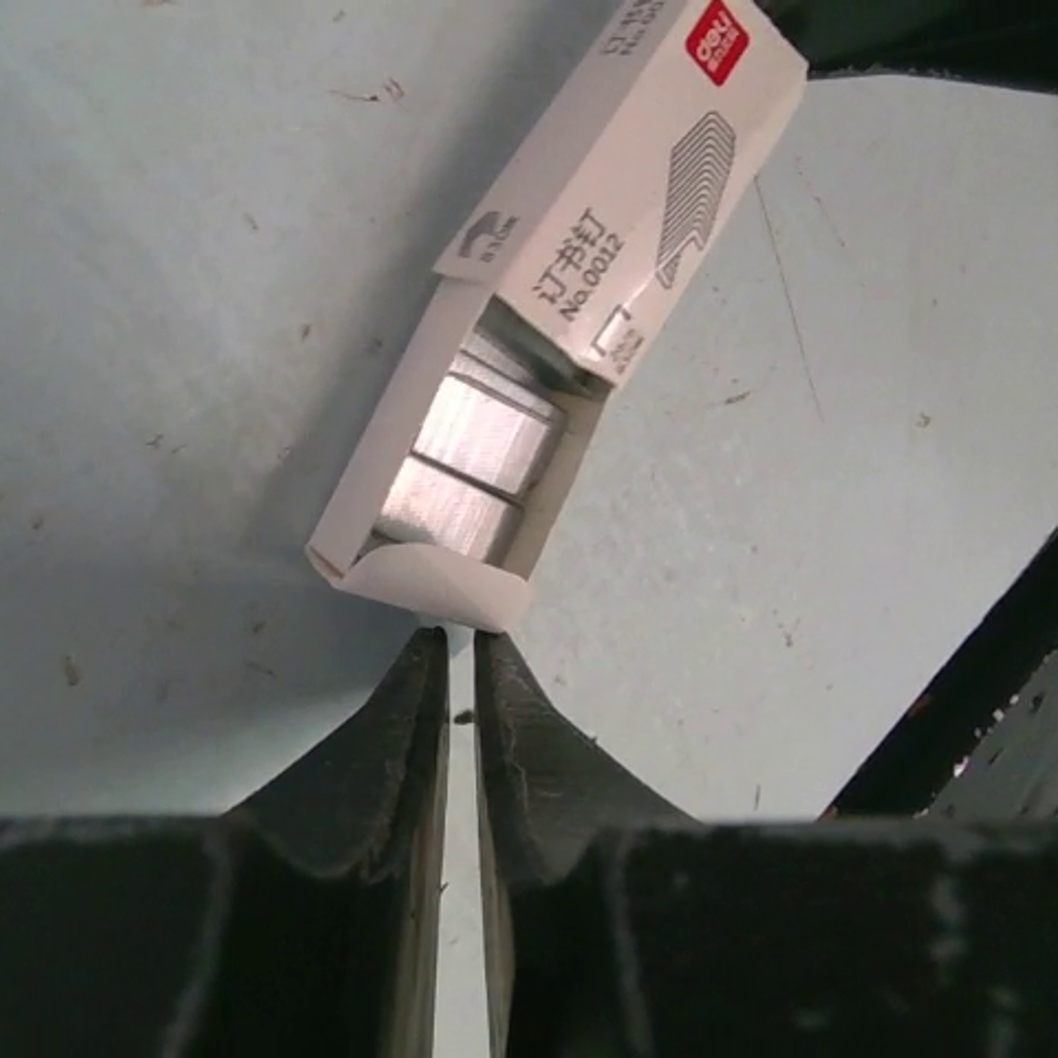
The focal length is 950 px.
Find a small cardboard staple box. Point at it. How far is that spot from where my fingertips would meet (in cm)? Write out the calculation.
Where the fingertips would meet: pixel (457, 645), depth ≈ 14.9 cm
Small cardboard staple box: pixel (576, 252), depth ≈ 12.5 cm
Ahead = object depth - fingertip depth = 12.5 - 14.9 = -2.4 cm
Right of the fingertips ≈ 1.6 cm
Down from the fingertips ≈ -5.5 cm
Straight-line distance = √(ahead² + right² + down²) = √((-2.4)² + 1.6² + (-5.5)²) = 6.2 cm
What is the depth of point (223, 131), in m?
0.12
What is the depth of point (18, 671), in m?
0.12
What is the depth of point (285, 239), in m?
0.12
